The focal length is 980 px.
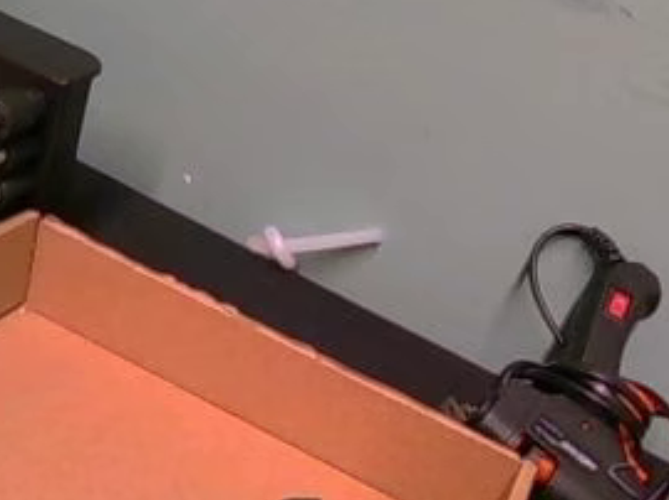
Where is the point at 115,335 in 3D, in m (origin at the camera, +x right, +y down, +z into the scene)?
(-0.079, 0.031, 0.374)

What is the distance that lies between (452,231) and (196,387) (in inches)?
5.17

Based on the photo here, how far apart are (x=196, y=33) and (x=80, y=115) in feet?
0.317

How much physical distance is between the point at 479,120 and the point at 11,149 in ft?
0.586

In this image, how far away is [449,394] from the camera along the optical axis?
16.22 inches

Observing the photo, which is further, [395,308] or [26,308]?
[395,308]

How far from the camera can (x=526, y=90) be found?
0.392m

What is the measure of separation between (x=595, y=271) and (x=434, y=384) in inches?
3.29

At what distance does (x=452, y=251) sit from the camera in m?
0.431

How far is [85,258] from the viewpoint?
1.207 feet

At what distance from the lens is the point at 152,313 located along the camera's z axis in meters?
0.364

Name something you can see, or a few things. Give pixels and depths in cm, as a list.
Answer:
- brown box [268,365]: 35.1 cm

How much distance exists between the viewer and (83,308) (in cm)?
37.5

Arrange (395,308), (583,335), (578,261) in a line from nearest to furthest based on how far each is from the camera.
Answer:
(583,335) → (578,261) → (395,308)

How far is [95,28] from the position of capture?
1.557ft

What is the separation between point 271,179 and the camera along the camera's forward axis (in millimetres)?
459

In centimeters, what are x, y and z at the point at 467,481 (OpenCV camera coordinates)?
(4.6, 8.0, 33.3)

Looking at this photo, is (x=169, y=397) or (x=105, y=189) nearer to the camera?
(x=169, y=397)
